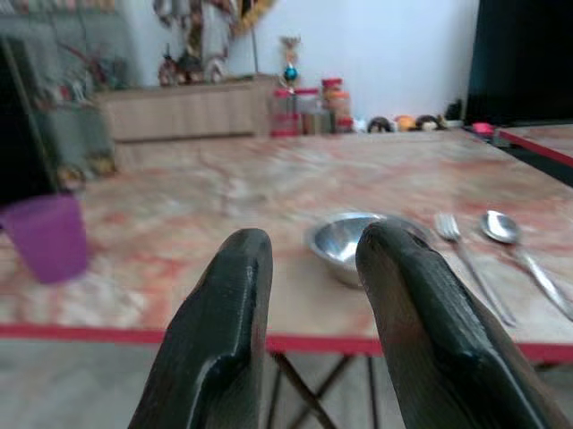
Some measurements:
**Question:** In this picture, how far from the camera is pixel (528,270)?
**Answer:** around 357 millimeters

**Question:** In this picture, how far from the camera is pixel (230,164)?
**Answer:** around 863 millimeters

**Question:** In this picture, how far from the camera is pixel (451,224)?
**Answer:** around 454 millimeters

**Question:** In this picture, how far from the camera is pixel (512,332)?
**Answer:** around 279 millimeters

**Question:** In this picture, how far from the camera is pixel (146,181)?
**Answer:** around 789 millimeters

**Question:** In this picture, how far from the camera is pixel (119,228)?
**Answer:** around 536 millimeters

